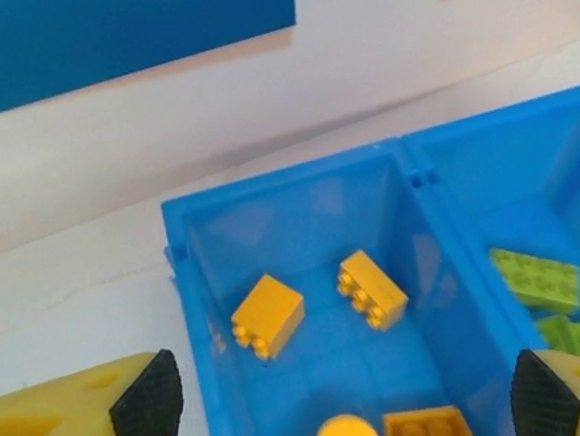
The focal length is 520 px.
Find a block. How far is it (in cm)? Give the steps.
Pixel: (270, 314)
Opposite edges: (248, 345), (288, 288)
Apparent span = √((288 - 248)² + (345 - 288)²) = 70 px
Physical span ≈ 4.7 cm
Distance = focal length × physical span / apparent span = 520 × 4.7 / 70 = 34.9 cm
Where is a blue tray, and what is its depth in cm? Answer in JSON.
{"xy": [550, 177], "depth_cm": 42.1}
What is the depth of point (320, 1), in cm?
37.3
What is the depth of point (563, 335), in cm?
35.1
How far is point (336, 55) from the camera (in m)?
0.42
